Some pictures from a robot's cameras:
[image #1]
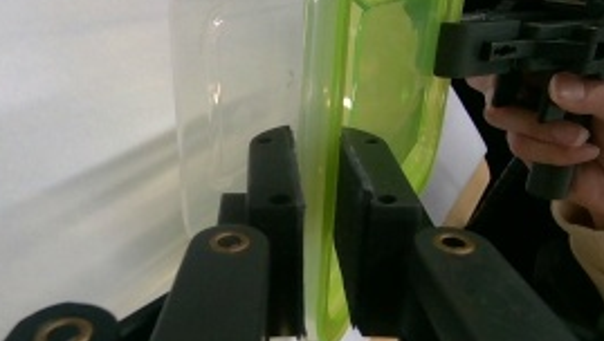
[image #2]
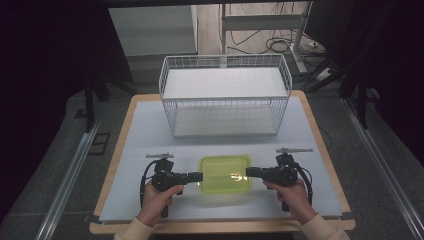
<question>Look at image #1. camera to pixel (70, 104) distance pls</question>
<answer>7.0 inches</answer>
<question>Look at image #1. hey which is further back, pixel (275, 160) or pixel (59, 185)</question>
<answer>pixel (59, 185)</answer>
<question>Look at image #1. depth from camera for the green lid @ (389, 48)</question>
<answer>7.7 inches</answer>
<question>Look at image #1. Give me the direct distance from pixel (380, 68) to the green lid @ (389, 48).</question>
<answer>0.3 inches</answer>
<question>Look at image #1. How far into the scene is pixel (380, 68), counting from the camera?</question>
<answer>7.7 inches</answer>
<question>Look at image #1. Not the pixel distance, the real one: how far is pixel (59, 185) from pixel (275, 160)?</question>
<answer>3.9 inches</answer>
